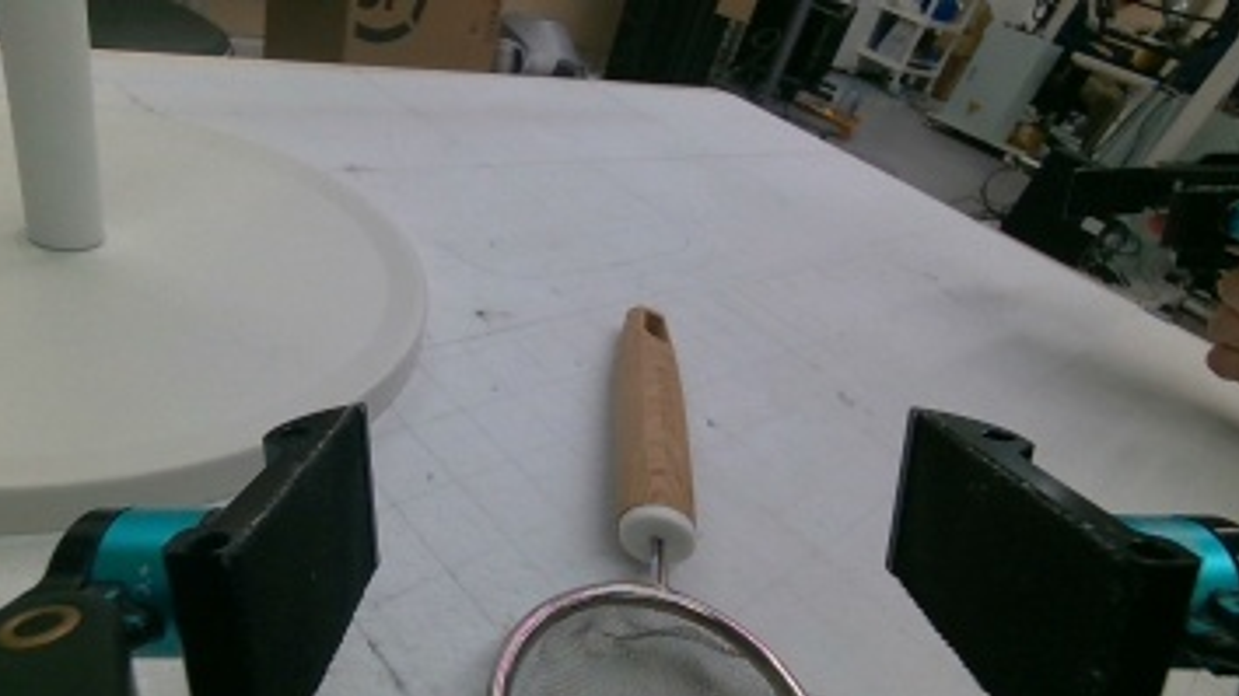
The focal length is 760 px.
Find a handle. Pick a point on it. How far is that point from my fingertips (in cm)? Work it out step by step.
Where the fingertips would meet: pixel (625, 470), depth ≈ 11.4 cm
Handle: pixel (656, 473), depth ≈ 20.0 cm
Ahead = object depth - fingertip depth = 20.0 - 11.4 = 8.6 cm
Right of the fingertips ≈ 1.6 cm
Down from the fingertips ≈ 0.7 cm
Straight-line distance = sqrt(ahead^2 + right^2 + down^2) = sqrt(8.6^2 + 1.6^2 + 0.7^2) = 8.8 cm
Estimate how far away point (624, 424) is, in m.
0.224
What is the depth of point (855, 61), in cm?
487.8
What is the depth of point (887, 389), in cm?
32.1
